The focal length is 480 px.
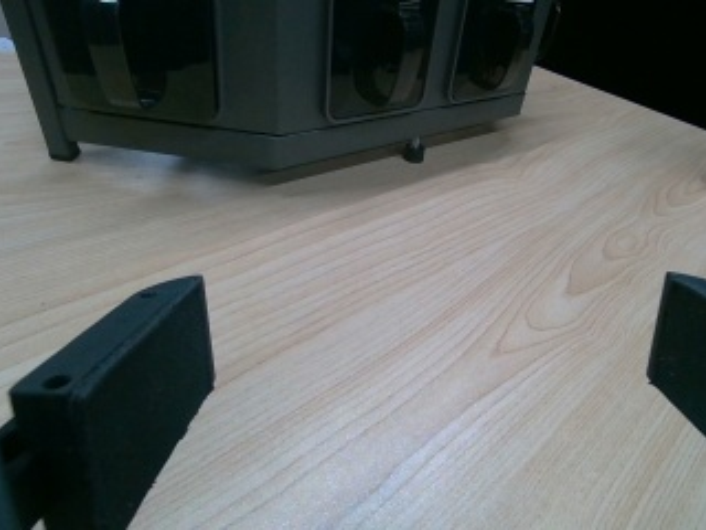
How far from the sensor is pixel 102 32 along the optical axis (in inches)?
9.10

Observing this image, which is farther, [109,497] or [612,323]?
[612,323]

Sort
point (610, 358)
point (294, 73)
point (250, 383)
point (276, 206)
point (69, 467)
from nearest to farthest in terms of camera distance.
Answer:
point (69, 467), point (250, 383), point (610, 358), point (294, 73), point (276, 206)

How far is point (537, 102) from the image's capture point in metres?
0.547

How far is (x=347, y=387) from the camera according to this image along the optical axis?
19.5 cm

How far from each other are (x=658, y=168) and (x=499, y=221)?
224mm

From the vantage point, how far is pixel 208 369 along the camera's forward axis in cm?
9.7

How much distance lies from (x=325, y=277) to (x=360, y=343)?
48 mm

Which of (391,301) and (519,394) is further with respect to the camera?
(391,301)

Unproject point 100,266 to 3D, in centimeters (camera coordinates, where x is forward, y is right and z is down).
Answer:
(23.6, -12.1, 0.1)

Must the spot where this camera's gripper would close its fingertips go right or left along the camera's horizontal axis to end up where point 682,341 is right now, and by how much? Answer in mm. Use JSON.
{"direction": "right", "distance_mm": 44}

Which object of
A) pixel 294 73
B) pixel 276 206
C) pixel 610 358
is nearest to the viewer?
pixel 610 358

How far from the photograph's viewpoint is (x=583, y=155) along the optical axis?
0.428m

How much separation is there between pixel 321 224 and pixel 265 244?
0.124ft

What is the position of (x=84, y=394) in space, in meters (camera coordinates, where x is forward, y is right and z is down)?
(0.062, -0.034, 0.016)

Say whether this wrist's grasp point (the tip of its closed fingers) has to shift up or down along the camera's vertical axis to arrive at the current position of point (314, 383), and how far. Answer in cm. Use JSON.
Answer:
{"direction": "down", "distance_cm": 4.0}

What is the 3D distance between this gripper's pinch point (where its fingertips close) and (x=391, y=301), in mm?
128

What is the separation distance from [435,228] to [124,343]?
0.809ft

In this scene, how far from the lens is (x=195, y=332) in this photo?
0.090 meters

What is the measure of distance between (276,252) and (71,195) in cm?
12.5

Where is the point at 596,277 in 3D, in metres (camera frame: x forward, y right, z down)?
(0.278, 0.146, 0.007)

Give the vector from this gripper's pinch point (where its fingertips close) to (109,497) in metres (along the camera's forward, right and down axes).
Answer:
(-0.046, -0.049, 0.024)

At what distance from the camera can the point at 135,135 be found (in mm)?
291

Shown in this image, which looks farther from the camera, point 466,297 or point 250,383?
point 466,297

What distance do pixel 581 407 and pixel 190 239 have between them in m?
0.208

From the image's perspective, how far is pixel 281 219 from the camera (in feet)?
0.938

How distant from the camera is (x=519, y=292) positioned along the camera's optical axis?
25.9 centimetres
